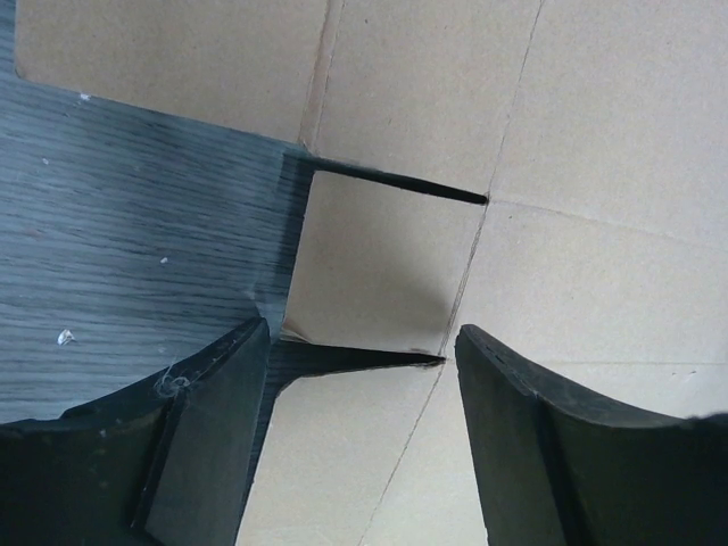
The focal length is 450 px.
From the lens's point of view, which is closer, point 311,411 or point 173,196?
point 173,196

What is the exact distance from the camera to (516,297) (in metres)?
0.185

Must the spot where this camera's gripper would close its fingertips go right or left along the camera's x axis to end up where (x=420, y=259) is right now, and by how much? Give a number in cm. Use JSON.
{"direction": "right", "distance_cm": 2.2}

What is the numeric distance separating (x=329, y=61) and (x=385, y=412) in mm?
133

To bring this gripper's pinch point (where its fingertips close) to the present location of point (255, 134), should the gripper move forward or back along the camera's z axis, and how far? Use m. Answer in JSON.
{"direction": "back", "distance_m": 0.025}

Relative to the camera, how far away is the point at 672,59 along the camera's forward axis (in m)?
0.175

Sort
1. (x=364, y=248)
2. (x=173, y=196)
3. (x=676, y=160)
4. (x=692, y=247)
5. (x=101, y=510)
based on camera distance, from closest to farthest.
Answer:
(x=101, y=510), (x=173, y=196), (x=364, y=248), (x=676, y=160), (x=692, y=247)

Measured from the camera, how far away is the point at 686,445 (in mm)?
45

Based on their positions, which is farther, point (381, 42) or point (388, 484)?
point (388, 484)

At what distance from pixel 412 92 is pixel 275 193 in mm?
52

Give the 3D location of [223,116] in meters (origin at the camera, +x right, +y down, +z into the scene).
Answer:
(-0.037, -0.042, 0.117)

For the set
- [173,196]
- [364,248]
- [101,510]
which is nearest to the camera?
[101,510]

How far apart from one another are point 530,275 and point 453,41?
9.6cm

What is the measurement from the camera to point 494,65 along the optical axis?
0.473 feet

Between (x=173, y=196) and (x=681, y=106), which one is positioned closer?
(x=173, y=196)

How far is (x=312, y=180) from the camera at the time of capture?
0.135 m

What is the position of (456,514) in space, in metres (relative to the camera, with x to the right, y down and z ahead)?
(0.049, 0.128, 0.237)

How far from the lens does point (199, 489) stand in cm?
8.9

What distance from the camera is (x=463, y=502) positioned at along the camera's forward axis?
0.765 ft

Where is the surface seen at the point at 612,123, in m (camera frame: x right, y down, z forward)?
(0.098, -0.060, 0.173)

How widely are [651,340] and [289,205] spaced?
0.204m

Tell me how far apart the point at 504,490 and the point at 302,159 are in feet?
0.337

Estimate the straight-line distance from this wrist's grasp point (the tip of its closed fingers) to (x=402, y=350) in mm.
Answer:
31

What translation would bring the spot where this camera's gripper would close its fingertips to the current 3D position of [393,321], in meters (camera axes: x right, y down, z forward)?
(0.013, 0.000, 0.016)

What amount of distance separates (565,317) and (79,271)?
0.187 metres

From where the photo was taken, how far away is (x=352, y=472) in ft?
0.633

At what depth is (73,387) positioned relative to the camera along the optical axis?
0.428 ft
